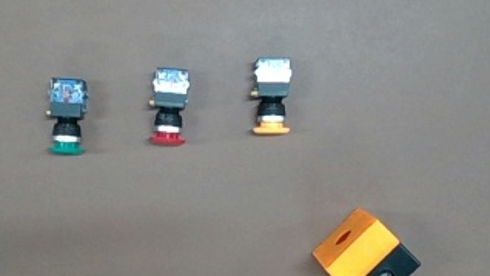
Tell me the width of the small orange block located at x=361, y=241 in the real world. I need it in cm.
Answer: Something like 7.1 cm.
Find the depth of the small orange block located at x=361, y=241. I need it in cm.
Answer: The small orange block located at x=361, y=241 sits about 58.5 cm away.
